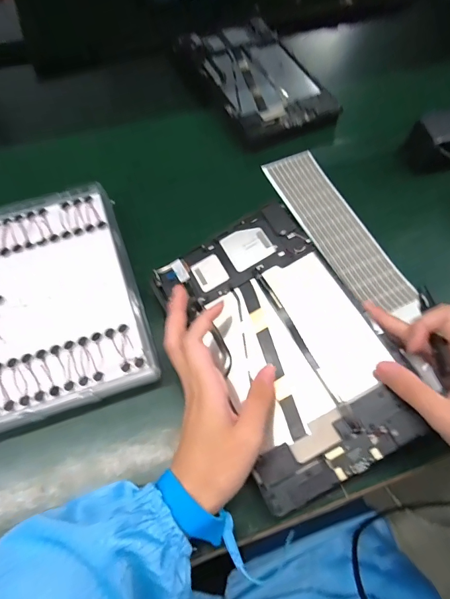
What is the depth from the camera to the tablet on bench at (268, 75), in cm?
53.5
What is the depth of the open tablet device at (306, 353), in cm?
32.6
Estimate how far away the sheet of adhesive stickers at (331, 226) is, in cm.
42.9
